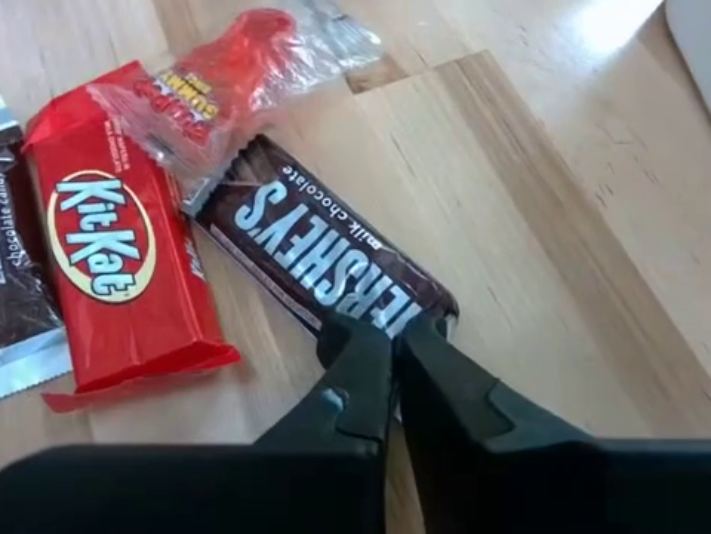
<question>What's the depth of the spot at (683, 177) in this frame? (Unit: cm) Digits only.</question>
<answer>12.6</answer>
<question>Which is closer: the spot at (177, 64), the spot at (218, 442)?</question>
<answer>spot at (218, 442)</answer>
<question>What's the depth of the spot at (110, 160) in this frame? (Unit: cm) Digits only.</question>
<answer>11.6</answer>
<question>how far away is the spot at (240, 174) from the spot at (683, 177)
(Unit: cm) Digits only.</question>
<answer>11.5</answer>
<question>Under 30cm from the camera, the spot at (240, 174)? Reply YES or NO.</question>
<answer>YES.</answer>
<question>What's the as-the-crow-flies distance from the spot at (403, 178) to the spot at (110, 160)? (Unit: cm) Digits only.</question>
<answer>7.2</answer>
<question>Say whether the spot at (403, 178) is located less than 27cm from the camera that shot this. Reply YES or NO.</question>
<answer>YES.</answer>
